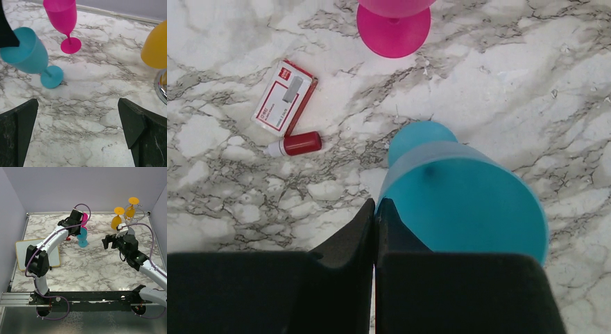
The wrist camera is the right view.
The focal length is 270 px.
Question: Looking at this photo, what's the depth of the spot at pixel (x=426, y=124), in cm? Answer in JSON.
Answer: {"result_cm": 27.8}

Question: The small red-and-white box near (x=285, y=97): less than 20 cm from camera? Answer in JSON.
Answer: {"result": false}

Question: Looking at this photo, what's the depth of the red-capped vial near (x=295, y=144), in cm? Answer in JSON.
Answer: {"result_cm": 27.4}

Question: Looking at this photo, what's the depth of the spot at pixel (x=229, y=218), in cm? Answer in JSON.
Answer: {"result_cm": 30.3}

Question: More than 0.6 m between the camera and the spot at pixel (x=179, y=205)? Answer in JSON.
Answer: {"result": false}

